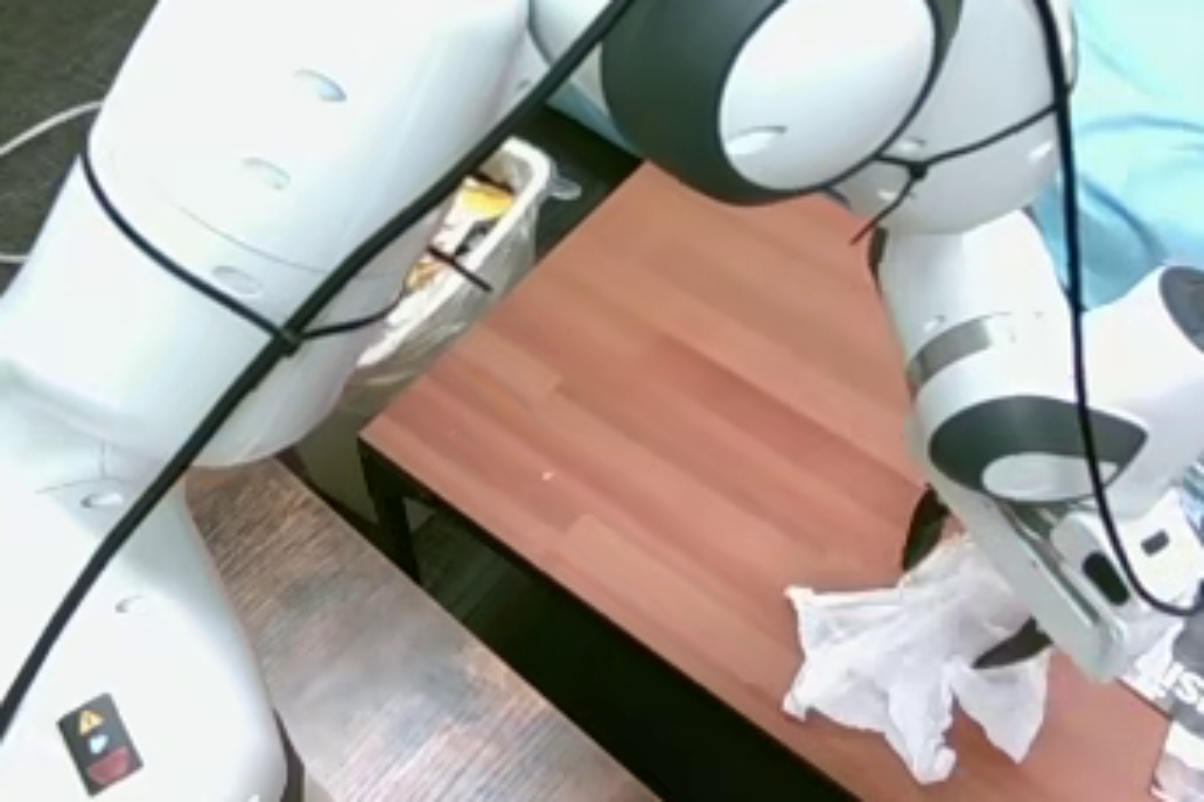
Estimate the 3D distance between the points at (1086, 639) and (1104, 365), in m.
0.222
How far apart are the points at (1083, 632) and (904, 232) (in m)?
0.391
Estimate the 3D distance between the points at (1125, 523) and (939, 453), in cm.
14.4
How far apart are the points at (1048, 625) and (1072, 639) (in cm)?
1.9
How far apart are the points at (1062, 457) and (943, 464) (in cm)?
5.9
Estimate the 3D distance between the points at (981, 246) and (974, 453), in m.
0.114
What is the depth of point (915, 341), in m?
0.730
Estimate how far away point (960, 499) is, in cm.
87.8
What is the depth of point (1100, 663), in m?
0.803
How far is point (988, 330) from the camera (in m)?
0.700
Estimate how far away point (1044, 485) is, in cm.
70.1
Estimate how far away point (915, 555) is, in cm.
94.5
